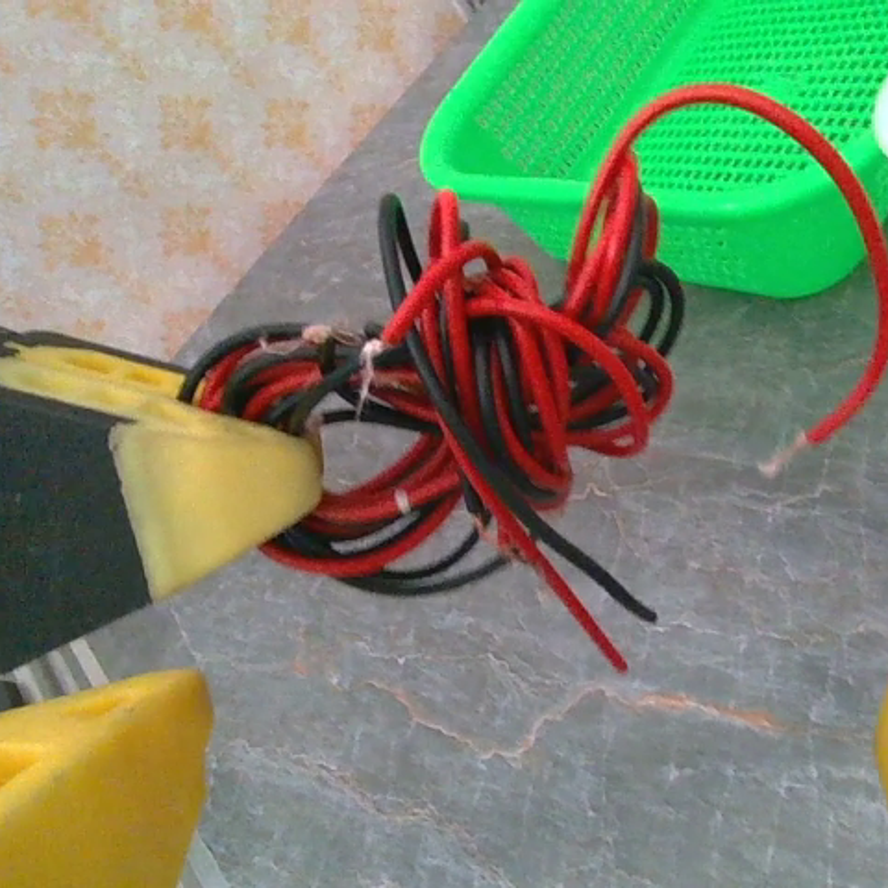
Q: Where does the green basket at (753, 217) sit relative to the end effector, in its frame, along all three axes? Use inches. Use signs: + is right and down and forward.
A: 3.0, -1.2, 8.1
